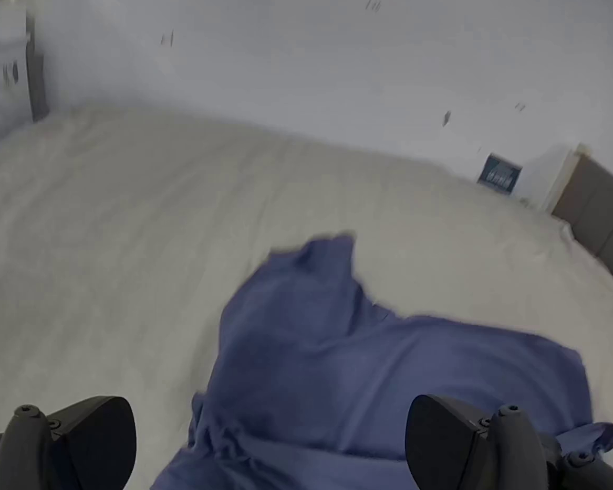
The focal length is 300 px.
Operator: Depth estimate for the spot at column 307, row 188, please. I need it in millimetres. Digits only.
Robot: 597
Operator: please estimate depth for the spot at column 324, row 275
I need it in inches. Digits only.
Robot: 13.8
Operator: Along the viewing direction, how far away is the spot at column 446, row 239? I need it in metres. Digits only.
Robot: 0.570
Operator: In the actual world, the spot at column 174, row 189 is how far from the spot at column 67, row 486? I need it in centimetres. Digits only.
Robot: 51.3
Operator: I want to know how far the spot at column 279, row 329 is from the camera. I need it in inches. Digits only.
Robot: 11.5
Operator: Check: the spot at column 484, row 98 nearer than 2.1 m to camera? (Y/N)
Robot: Y.
